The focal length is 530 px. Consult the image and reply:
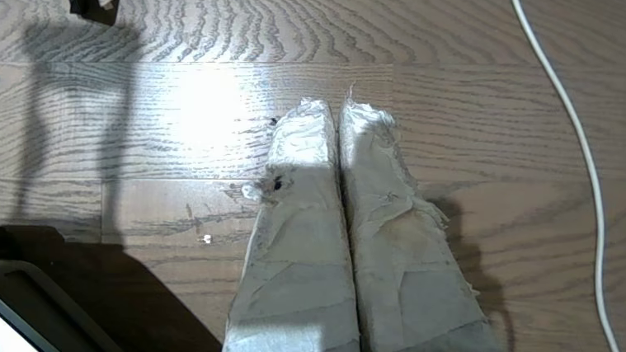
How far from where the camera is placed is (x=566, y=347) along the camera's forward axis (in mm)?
629

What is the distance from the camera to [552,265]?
24.42 inches

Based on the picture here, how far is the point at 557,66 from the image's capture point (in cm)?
60.7

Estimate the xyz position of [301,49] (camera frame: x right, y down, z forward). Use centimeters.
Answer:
(-1.4, -14.5, 59.7)

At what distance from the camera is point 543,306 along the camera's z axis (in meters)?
0.624

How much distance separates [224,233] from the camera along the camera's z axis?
60.1 centimetres

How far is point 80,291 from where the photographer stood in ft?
1.953

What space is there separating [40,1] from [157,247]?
315mm

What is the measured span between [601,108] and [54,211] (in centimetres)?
63.4

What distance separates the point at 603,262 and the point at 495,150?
0.180 metres

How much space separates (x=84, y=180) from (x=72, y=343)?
0.264 metres

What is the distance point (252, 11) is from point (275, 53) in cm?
5.5

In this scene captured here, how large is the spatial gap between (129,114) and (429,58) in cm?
34.7

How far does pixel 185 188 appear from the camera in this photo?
0.597 m

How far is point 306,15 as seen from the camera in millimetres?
596

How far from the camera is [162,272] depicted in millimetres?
599

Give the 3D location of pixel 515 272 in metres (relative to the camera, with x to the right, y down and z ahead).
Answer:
(0.229, 0.110, 0.619)

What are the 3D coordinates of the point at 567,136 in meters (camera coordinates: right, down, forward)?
(0.289, -0.045, 0.611)
